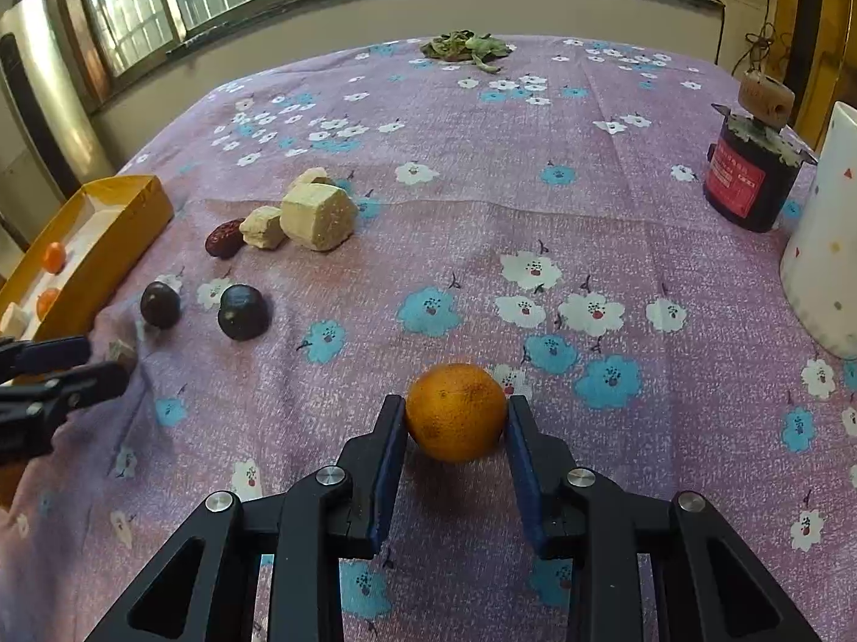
### How wide does the orange located at <455, 404> measure (mm)?
30 millimeters

### i need the depth for the orange located at <455, 404>
Give it in mm.
104 millimeters

